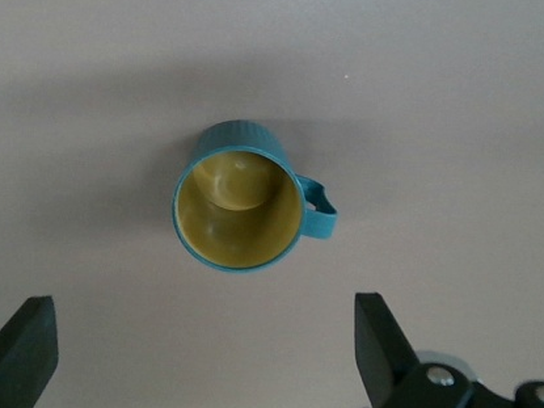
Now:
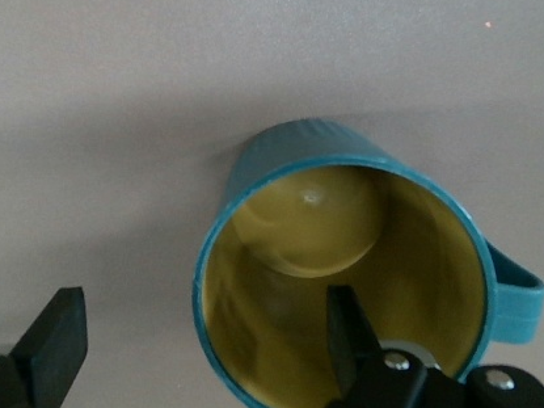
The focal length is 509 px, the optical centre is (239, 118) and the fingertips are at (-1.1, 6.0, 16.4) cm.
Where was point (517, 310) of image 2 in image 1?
[319, 223]
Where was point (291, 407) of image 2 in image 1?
[218, 261]
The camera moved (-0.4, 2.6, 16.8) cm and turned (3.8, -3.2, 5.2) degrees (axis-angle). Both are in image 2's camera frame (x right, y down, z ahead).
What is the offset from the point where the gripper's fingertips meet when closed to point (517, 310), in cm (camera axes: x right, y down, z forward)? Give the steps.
Same point in image 1: (319, 223)
Lens distortion: small
Without the rotation = (319, 223) rotated by (-3.8, 3.2, -5.2) degrees = (361, 251)
Parallax in x = 361 − 517 = -156 px
Pixels from centre = 361 − 239 = 122 px
Depth = (focal length × move right − pixels from centre × move ahead) ÷ parallax = (509 × (-0.4) − 122 × 16.8) ÷ (-156) = (-203.6 − 2049.6) ÷ (-156) = -2253.2 ÷ (-156) = 14.4 cm
Right of the camera ≈ 8.0 cm
Down from the camera ≈ 5.5 cm
From the fingertips = (right, down, depth) − fingertips = (8.0, 5.5, 14.4) − (-1.1, 6.0, 16.4) = (9.1, -0.5, -2.0) cm
If I closed now, would that point be between the fingertips? no
